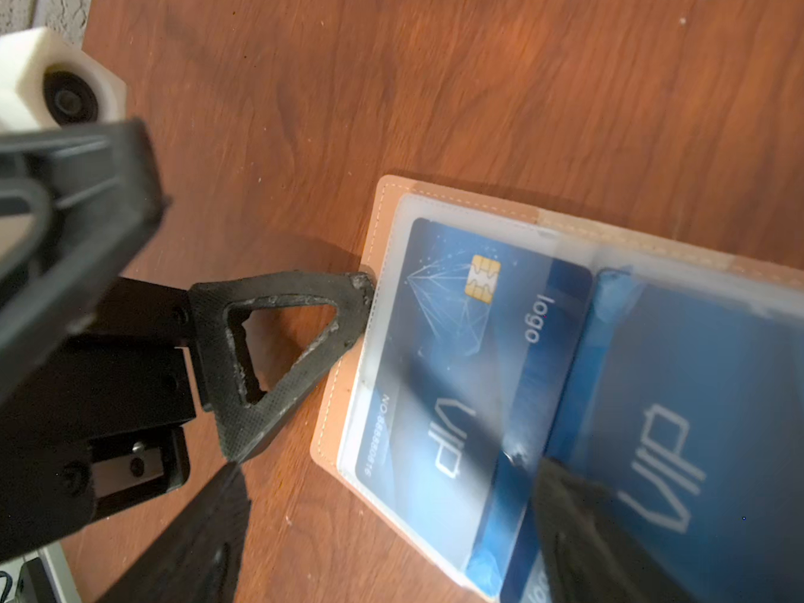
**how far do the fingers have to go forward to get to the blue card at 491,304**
The blue card at 491,304 is 35 mm ahead.

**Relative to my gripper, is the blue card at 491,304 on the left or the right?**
Confirmed: right.

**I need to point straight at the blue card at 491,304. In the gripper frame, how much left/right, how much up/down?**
Shift 27 mm right and 25 mm up.

